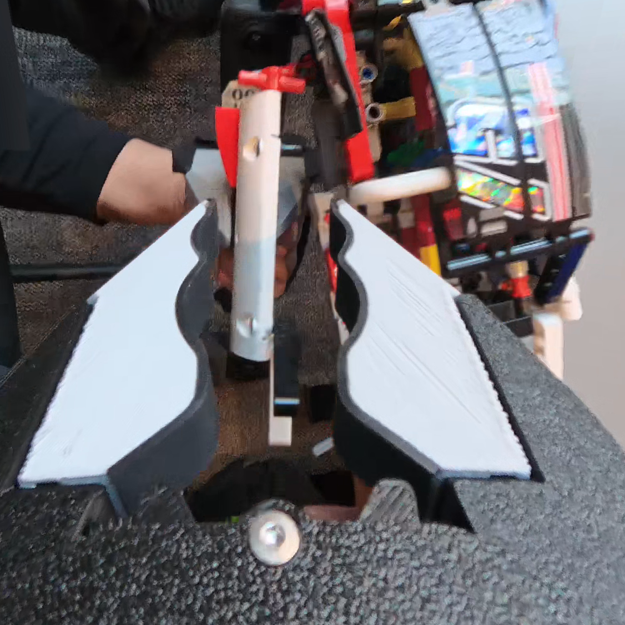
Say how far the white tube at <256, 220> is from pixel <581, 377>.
About 20.8 cm
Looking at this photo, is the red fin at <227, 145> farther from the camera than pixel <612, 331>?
No
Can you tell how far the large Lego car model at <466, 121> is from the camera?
About 14.8 cm
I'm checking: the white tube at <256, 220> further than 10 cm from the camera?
Yes
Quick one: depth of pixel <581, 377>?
About 26.3 cm
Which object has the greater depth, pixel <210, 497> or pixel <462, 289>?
Pixel <210, 497>
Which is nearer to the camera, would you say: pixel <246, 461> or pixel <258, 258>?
Pixel <258, 258>
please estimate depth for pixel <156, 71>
About 77.8 cm
